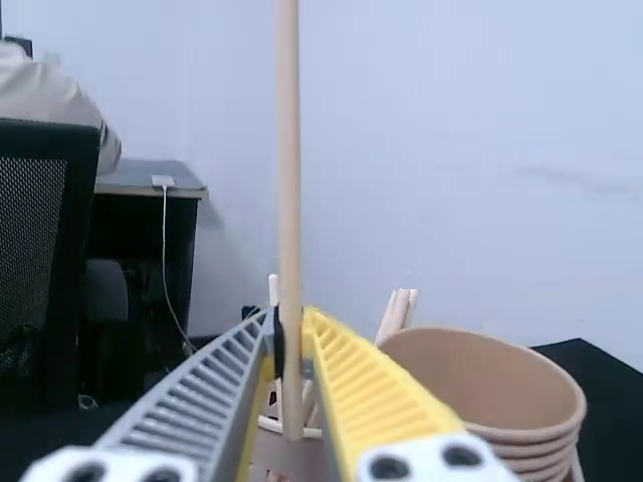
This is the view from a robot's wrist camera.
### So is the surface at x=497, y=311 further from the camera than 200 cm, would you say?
No

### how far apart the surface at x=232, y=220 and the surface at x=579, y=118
Approximately 116 cm

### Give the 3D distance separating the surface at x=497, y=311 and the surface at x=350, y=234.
Approximately 45 cm

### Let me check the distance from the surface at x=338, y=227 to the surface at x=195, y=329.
Approximately 83 cm

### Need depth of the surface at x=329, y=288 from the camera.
Approximately 127 cm

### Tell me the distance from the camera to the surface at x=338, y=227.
Approximately 120 cm

